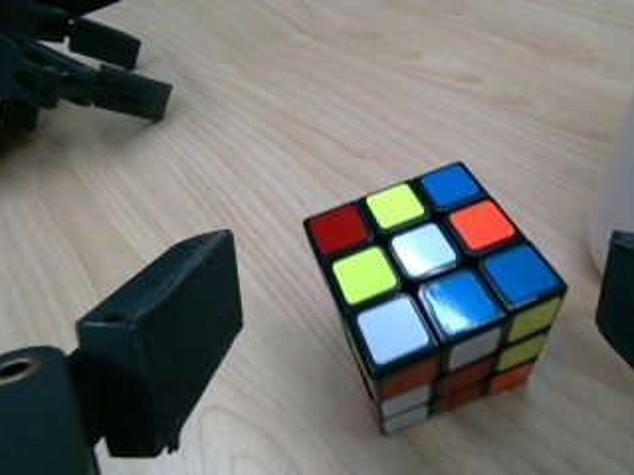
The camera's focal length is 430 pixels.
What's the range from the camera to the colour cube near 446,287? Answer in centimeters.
Around 11.3cm.

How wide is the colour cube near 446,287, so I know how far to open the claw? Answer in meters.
Around 0.055m.

